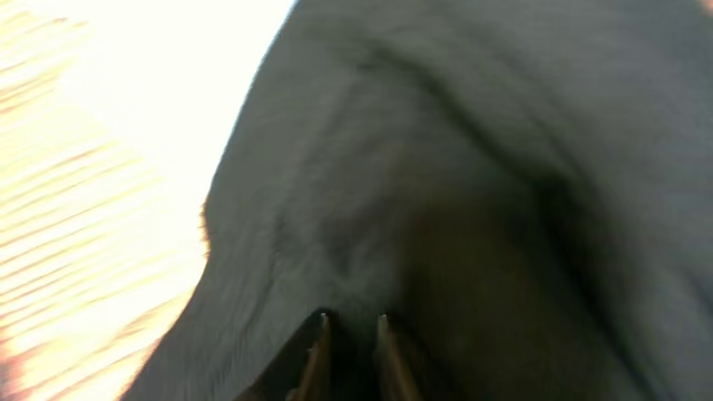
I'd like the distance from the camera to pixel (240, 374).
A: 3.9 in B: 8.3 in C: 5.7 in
A
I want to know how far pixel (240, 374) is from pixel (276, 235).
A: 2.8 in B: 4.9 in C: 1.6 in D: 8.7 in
C
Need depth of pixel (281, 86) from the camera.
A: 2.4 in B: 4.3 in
B
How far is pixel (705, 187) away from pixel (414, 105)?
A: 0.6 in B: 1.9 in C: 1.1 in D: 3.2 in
D
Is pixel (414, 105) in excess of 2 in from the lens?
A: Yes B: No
A
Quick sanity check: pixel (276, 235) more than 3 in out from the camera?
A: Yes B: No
A
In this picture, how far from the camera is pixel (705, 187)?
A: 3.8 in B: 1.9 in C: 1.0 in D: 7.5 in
A
